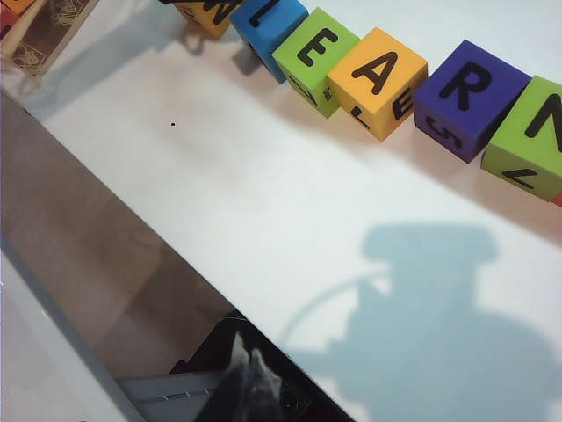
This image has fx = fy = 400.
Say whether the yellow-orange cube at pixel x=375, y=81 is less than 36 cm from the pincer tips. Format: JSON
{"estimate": true}
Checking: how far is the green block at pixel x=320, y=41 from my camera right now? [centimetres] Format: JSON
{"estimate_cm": 30.4}
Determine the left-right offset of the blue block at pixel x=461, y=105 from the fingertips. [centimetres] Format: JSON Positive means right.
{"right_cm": 11.7}
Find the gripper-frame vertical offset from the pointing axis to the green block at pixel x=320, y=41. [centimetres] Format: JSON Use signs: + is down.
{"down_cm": -3.1}
